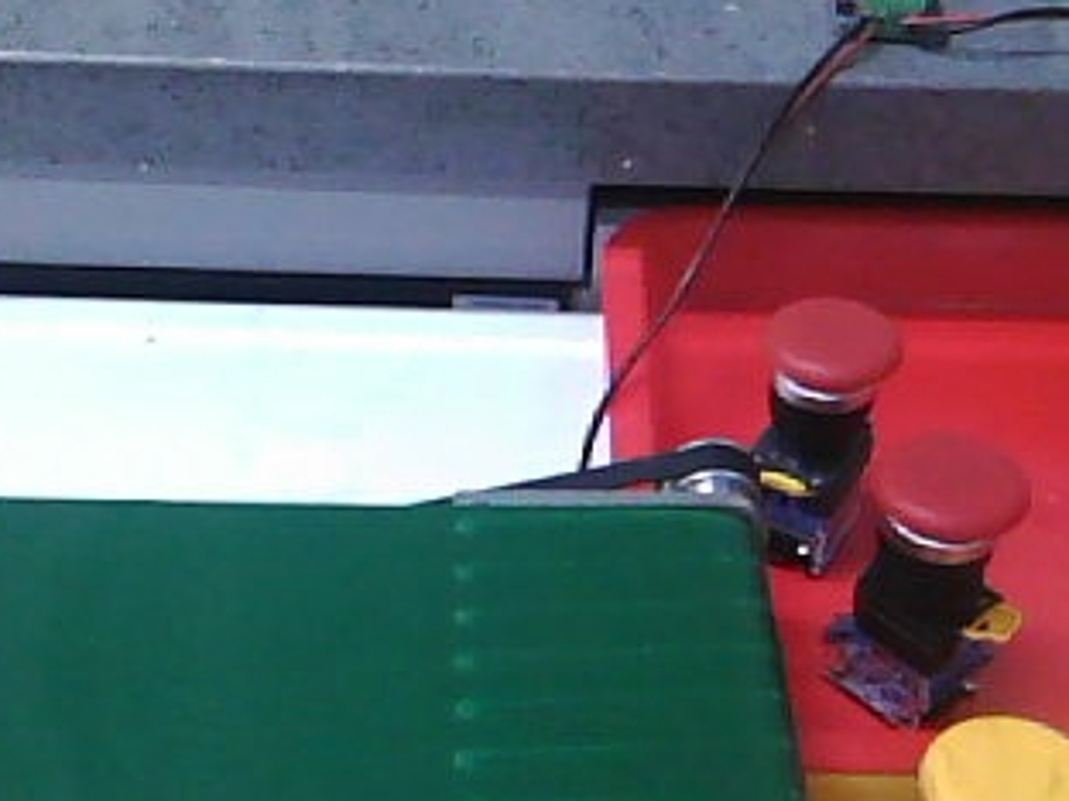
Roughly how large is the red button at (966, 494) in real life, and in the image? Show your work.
Physical size: about 3.7 cm
Edges: (874, 463), (1023, 513)
Size in pixels = sqrt((1023 - 874)^2 + (513 - 463)^2) = 157 px
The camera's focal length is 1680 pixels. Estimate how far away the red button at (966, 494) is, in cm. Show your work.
Depth = focal length * physical size / size in pixels = 1680 * 3.7 / 157 = 39.6 cm
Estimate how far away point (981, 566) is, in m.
0.423
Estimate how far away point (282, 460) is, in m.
0.544
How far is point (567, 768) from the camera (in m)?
0.363
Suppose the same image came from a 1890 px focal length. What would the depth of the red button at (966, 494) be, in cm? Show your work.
Depth = focal length * physical size / size in pixels = 1890 * 3.7 / 157 = 44.5 cm
